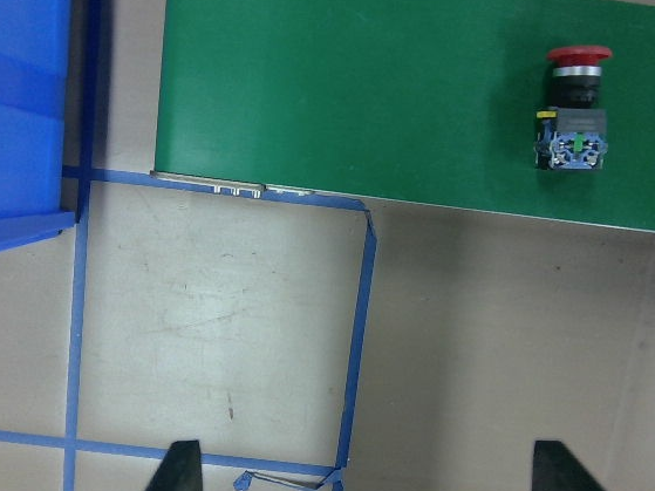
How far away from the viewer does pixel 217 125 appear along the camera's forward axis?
372 mm

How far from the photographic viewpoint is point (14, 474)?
1.591ft

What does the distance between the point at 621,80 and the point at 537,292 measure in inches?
7.03

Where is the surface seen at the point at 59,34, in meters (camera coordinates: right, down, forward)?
(-0.201, -0.158, 0.408)

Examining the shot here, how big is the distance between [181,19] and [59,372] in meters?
0.313

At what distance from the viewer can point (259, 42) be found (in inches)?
14.41

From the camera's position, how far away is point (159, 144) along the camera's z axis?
374mm

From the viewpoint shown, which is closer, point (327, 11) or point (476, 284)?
point (327, 11)

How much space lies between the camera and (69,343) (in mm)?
468

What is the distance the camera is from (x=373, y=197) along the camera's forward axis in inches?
14.88

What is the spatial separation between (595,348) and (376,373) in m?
0.191

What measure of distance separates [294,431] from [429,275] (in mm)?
182

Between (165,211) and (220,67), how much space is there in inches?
5.46

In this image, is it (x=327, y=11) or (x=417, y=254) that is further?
(x=417, y=254)

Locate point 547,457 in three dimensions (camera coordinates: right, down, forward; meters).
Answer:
(0.055, 0.053, 0.134)

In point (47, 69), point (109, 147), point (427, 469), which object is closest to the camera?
point (47, 69)

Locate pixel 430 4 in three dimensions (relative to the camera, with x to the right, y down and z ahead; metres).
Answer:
(0.069, -0.161, 0.363)

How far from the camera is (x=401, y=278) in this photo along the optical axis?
1.503ft

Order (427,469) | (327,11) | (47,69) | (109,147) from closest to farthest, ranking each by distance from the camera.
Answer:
(327,11), (47,69), (109,147), (427,469)

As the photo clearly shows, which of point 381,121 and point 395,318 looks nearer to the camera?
point 381,121

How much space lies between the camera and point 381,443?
0.479 metres

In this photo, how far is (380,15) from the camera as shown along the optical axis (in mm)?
364

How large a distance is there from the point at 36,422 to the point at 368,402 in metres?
0.293
